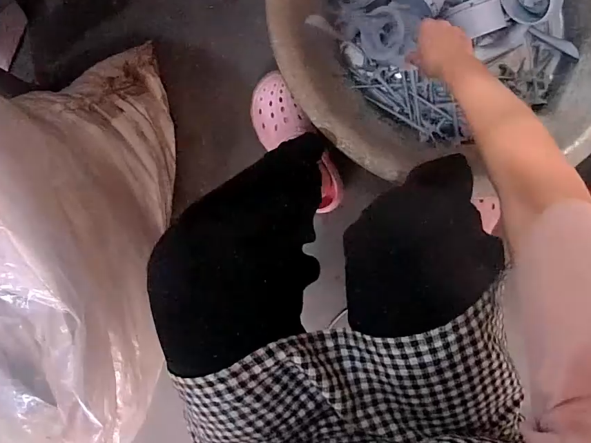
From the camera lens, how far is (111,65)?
778mm

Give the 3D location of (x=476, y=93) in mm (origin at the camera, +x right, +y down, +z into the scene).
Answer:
(178, -125, 378)

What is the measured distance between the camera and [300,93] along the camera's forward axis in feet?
1.852

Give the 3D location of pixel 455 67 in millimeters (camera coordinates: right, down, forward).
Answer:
(176, -169, 425)

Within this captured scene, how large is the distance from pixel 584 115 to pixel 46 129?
2.623 ft

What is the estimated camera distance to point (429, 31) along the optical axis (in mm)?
470

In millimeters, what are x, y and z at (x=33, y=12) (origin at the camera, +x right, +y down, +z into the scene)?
(-662, -482, 804)

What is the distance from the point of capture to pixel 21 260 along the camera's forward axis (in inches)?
15.32

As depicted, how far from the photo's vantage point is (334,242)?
0.643m

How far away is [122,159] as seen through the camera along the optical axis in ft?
2.160

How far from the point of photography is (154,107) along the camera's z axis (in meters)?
0.773

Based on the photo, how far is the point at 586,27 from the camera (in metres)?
0.521

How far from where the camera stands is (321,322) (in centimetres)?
62.1
